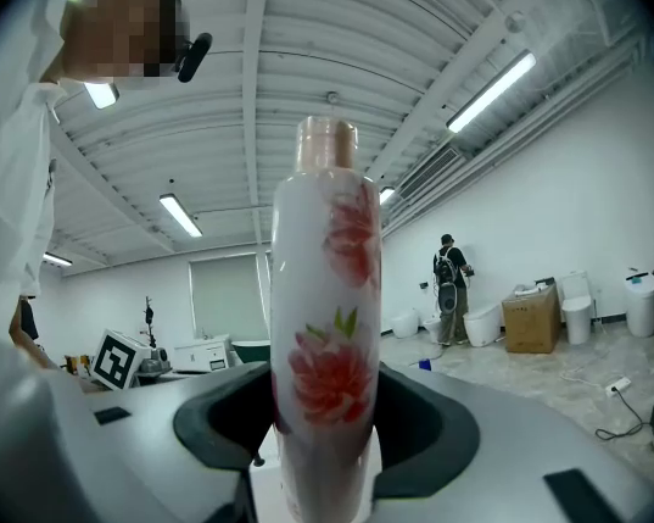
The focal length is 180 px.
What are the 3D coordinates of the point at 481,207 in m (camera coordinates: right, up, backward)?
(2.576, 0.924, -2.513)

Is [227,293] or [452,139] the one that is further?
[227,293]

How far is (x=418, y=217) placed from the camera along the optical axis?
12.573 feet

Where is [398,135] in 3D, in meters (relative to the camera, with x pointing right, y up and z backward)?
(0.887, 1.560, -1.973)

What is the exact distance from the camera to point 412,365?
2286 mm

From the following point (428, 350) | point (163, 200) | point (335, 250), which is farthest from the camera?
point (428, 350)

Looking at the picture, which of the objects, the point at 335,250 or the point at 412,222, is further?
the point at 412,222

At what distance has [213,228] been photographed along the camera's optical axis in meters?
3.255

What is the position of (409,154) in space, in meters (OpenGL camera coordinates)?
(1.225, 1.601, -2.414)

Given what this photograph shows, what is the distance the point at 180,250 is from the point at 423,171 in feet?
15.784

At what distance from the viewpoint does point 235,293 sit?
374.8cm

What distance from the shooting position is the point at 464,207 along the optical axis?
9.226ft

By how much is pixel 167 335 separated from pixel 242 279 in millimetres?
2079

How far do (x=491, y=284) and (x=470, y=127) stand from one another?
2.419 m

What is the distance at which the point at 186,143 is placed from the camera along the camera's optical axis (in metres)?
1.455

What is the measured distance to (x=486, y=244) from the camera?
2510mm

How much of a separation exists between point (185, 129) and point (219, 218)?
1.857 metres

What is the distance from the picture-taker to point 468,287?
2865 millimetres

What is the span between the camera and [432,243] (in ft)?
11.729

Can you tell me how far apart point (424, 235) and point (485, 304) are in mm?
1856

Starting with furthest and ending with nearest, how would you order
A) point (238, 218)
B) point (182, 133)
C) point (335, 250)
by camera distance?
point (238, 218), point (182, 133), point (335, 250)

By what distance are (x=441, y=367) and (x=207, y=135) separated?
379.8 cm

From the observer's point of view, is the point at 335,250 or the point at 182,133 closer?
the point at 335,250
